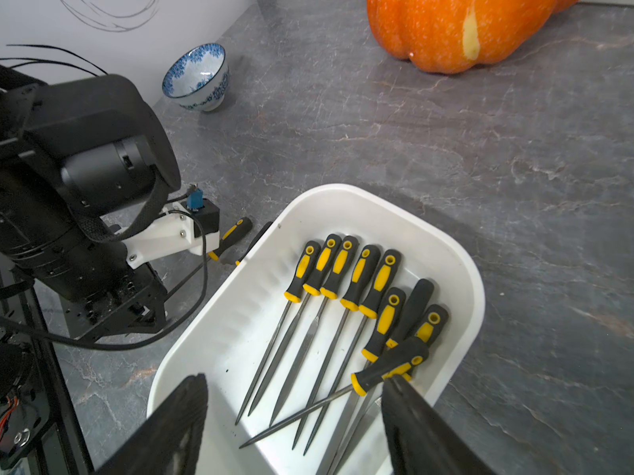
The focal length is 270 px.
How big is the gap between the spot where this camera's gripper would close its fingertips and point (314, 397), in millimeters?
154

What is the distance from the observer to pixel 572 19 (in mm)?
333

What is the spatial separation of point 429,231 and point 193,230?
0.203 meters

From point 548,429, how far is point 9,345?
21.72 inches

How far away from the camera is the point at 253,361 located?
25.3 centimetres

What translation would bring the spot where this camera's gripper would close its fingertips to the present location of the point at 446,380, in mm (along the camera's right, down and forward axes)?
(83, 27, 67)

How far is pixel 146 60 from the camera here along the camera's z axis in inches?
20.48

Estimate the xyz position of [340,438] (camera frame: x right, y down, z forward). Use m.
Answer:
(0.017, 0.147, 0.211)

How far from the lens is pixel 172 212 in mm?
234

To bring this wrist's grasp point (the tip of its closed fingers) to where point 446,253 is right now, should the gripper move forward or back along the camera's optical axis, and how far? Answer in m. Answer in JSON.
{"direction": "forward", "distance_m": 0.104}

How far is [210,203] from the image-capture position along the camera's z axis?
263mm

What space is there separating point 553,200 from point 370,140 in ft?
0.599

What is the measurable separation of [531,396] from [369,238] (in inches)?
6.19

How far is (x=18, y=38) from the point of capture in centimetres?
37.8

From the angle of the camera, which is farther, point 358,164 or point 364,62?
point 364,62

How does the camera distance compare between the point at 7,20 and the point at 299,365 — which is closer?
the point at 299,365

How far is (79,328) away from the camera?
181 mm

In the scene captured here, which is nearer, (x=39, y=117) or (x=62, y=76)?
(x=39, y=117)

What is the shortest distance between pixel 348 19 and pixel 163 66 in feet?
1.300

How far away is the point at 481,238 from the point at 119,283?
316 millimetres

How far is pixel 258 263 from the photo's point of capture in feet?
0.782

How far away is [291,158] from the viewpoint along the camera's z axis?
1.165ft

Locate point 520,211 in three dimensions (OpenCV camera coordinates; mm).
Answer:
(182, -22, 258)

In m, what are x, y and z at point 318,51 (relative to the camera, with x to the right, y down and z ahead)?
(0.001, -0.287, 0.440)

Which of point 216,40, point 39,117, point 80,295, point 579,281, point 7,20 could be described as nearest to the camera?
point 39,117

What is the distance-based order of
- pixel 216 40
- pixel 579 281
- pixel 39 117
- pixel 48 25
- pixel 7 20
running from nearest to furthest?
1. pixel 39 117
2. pixel 579 281
3. pixel 7 20
4. pixel 48 25
5. pixel 216 40

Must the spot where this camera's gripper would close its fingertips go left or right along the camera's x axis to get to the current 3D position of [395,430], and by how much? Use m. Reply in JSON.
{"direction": "right", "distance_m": 0.033}
